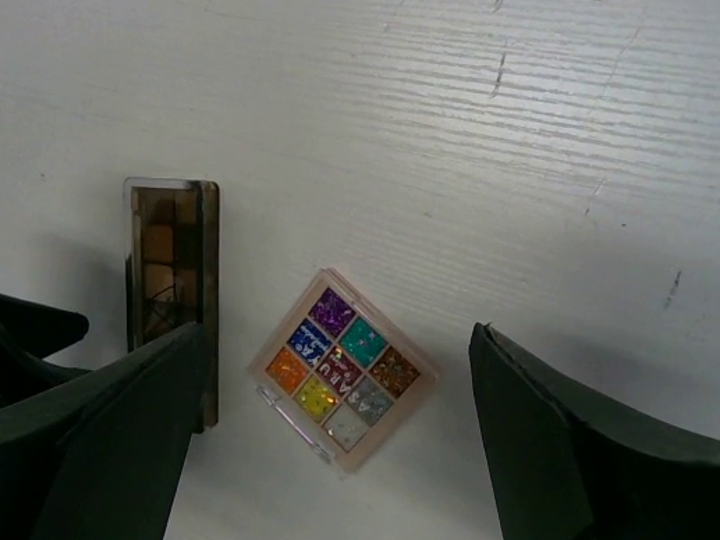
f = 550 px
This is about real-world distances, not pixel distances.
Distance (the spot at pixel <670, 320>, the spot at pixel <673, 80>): 85 mm
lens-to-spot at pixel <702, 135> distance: 187 mm
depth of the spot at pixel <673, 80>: 189 mm
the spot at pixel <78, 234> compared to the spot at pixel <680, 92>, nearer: the spot at pixel <680, 92>
